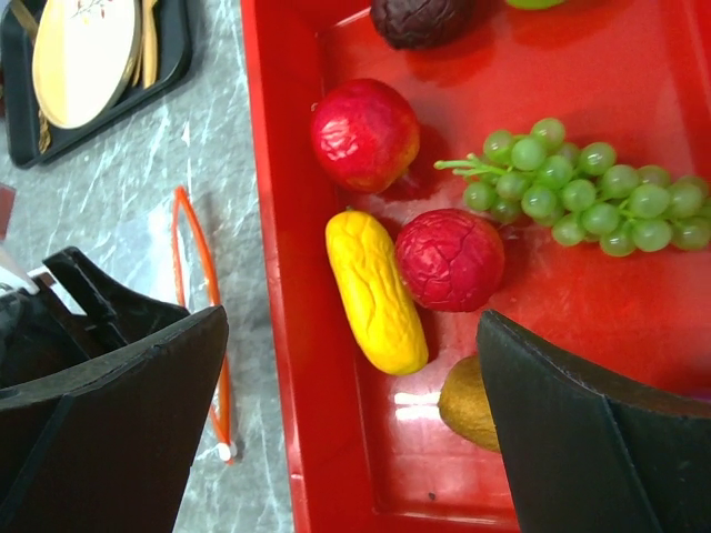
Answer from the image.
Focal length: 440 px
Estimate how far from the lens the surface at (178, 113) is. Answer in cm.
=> The surface at (178, 113) has a depth from the camera of 46.2 cm.
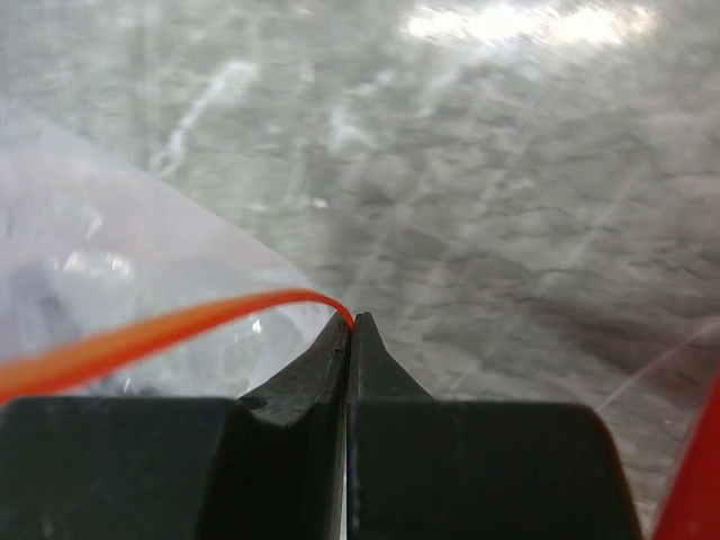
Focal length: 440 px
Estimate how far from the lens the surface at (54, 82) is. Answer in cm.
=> The surface at (54, 82) has a depth from the camera of 35.8 cm.
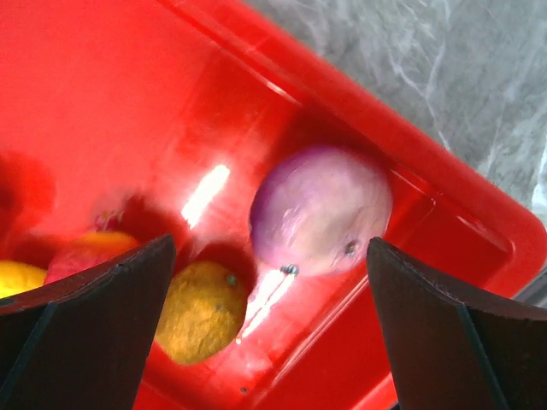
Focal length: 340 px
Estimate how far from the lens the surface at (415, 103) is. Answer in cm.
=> The surface at (415, 103) has a depth from the camera of 19.4 cm.
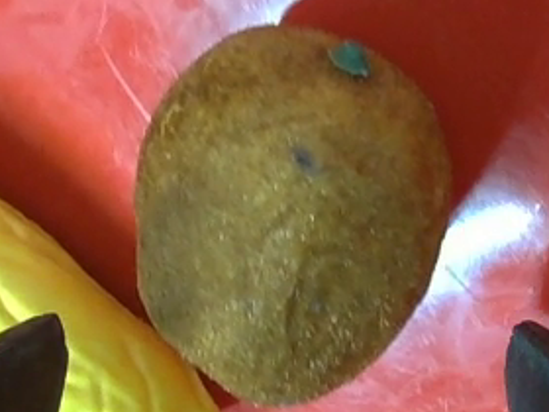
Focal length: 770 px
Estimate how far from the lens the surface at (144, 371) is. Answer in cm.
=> The surface at (144, 371) has a depth from the camera of 18.2 cm.
